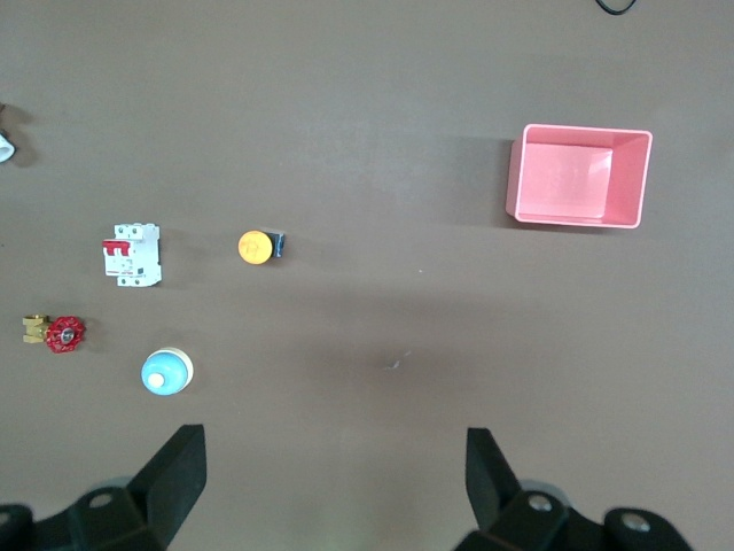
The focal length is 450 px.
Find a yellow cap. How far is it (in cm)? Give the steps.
Pixel: (256, 246)
Opposite edges: (239, 247), (272, 247)
Size in the image = 272 − 239 = 33 px
Actual size ≈ 3.9 cm
Distance from the camera = focal length × actual size ÷ size in the image = 450 × 3.9 ÷ 33 = 53.2 cm
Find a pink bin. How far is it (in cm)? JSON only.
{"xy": [575, 175], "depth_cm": 56.8}
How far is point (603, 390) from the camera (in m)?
0.613
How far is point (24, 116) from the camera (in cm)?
57.3
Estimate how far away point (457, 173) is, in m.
0.573
